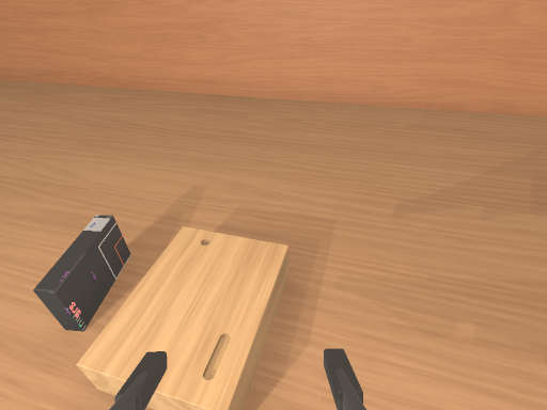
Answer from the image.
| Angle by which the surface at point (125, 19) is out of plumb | 0 deg |
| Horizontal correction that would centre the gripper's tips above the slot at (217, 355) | 2in |
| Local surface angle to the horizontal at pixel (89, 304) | 90 deg |
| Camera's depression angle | 38 deg |
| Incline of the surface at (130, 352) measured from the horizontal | 0 deg |
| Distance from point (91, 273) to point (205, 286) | 4in |
